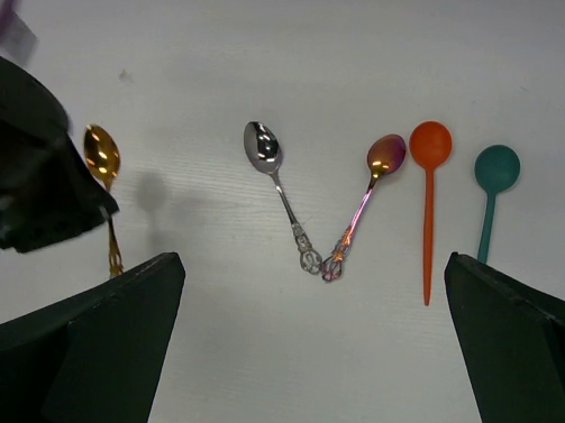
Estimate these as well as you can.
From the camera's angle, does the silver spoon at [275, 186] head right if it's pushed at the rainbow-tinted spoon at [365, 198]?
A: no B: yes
B: yes
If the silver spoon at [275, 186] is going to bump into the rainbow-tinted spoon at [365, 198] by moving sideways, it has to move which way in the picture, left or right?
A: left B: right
B: right
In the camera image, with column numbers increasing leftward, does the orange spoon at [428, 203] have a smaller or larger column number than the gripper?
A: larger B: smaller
B: smaller
